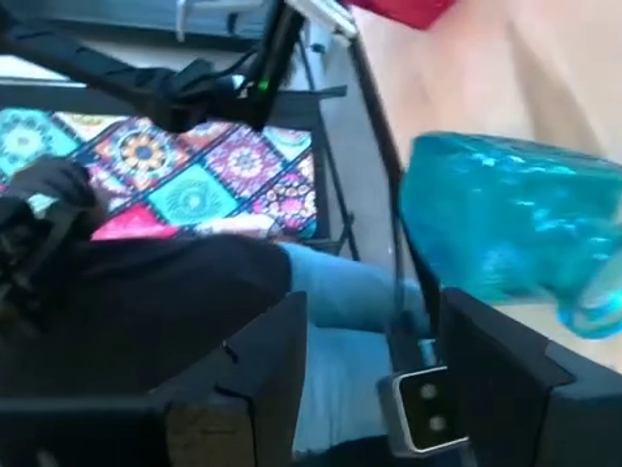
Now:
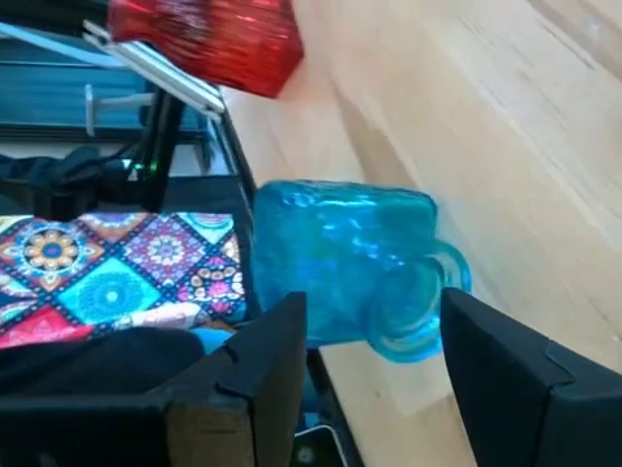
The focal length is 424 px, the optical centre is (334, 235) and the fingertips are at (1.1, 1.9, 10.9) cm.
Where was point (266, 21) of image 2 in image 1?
out of view
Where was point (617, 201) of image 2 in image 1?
out of view
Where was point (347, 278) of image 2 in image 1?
[527, 246]
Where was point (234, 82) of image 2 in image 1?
[381, 9]
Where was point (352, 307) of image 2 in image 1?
[532, 279]
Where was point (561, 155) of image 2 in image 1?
out of view
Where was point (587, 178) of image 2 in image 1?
out of view
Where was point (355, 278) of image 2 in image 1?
[535, 246]
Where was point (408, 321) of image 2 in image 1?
[595, 299]
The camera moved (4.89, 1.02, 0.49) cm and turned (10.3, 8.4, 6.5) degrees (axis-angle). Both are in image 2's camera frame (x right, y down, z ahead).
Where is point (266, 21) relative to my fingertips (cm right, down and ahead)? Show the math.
In image 1: out of view, so can't triangulate
Depth by eye ≈ 27.2 cm
Right of the camera = (x - centre x) * depth / focal length = (266 - 334) * 27.2 / 424 = -4.4 cm
Down from the camera = (y - centre y) * depth / focal length = (21 - 235) * 27.2 / 424 = -13.7 cm
Offset = (right, down, depth) - fingertips = (-4.4, -13.7, 27.2) - (1.1, 1.9, 10.9) = (-5.5, -15.6, 16.3) cm
Would closing now pinch that exact spot? no
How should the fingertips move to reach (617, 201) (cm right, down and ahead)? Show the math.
In image 1: out of view, so can't triangulate
Depth by eye ≈ 13.1 cm
Right of the camera = (x - centre x) * depth / focal length = (617 - 334) * 13.1 / 424 = 8.7 cm
Down from the camera = (y - centre y) * depth / focal length = (201 - 235) * 13.1 / 424 = -1.1 cm
Offset = (right, down, depth) - fingertips = (8.7, -1.1, 13.1) - (1.1, 1.9, 10.9) = (7.6, -3.0, 2.2) cm
Would closing now pinch that exact spot? no
